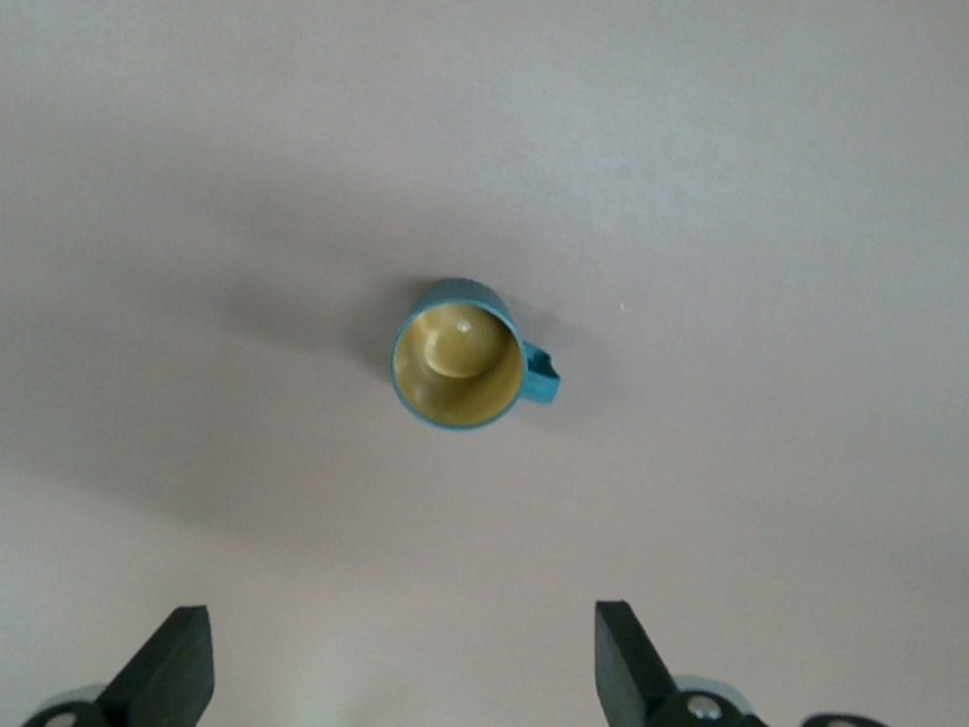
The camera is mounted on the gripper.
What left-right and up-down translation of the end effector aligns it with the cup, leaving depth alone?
2.6 cm to the right, then 3.2 cm up.

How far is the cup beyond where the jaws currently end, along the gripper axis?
31.9 cm.

